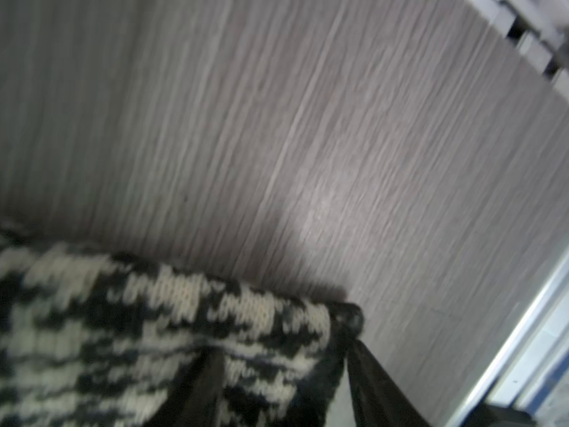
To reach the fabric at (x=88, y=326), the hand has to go left.
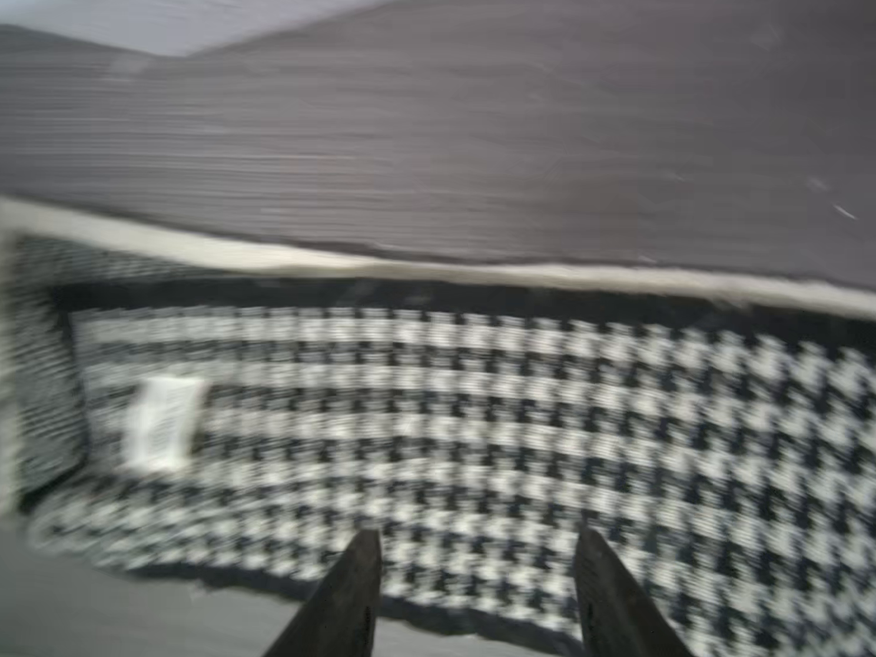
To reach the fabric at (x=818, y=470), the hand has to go right.
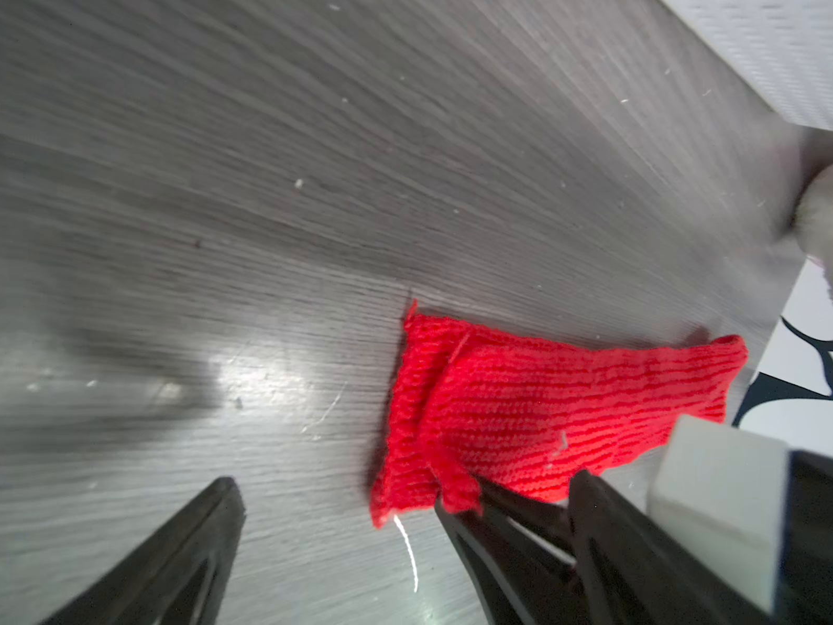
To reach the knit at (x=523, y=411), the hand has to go right.
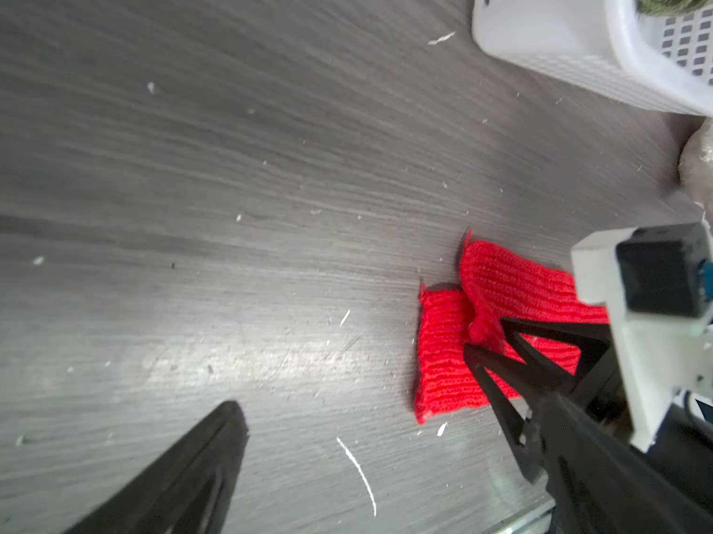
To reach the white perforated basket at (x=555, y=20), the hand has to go right.
